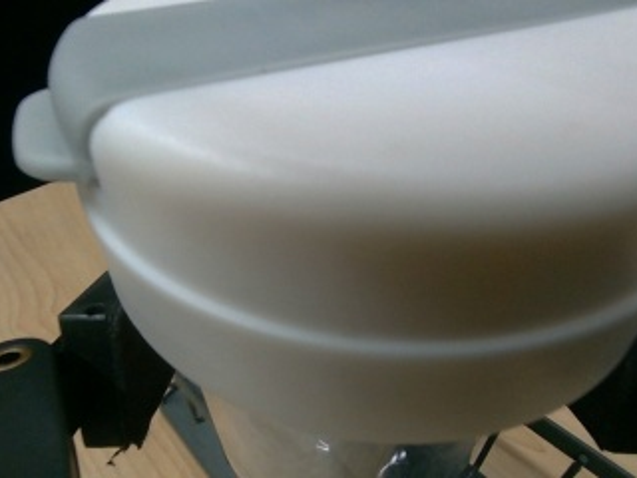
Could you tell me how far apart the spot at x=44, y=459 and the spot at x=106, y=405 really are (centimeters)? 2.4 centimeters
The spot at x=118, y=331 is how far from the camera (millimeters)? 67 millimeters
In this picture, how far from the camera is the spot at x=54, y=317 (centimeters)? 32.6 centimeters
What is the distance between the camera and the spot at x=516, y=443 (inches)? 9.9 inches
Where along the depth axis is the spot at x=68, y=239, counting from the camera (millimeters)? 400 millimeters
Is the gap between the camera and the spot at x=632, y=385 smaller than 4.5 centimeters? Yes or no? No
